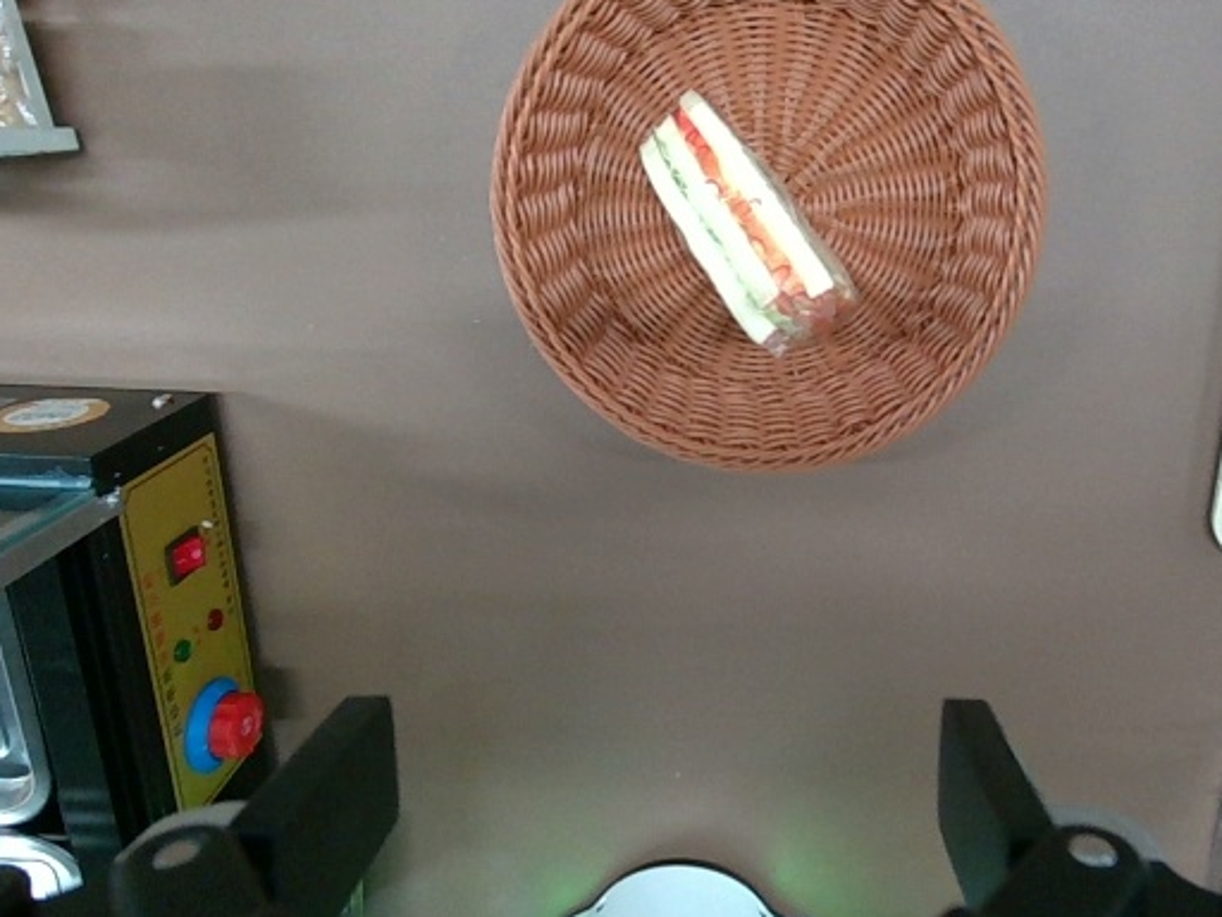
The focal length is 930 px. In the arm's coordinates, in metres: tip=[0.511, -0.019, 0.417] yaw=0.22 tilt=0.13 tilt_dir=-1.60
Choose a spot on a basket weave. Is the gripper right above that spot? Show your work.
Basket weave: pixel (862, 70)
Spot straight below the gripper: (741, 303)
Error right in the picture: about 0.068 m
Error up in the picture: about 0.131 m
Picture right, in the arm's axes = (cos(yaw), sin(yaw)) = (cos(0.22), sin(0.22)) = (0.976, 0.218)
Picture up, in the arm's axes = (-sin(yaw), cos(yaw)) = (-0.218, 0.976)
Move = error right * picture right + error up * picture up = 0.068 * (0.976, 0.218) + 0.131 * (-0.218, 0.976) = (0.038, 0.143) m
New position = tip + move = (0.511, -0.019) + (0.038, 0.143) = (0.549, 0.124) m
Distance to move = sqrt(0.038^2 + 0.143^2) = 0.148 m
Lined up (within 0.02 m)? 0.148 >= 0.02, so no
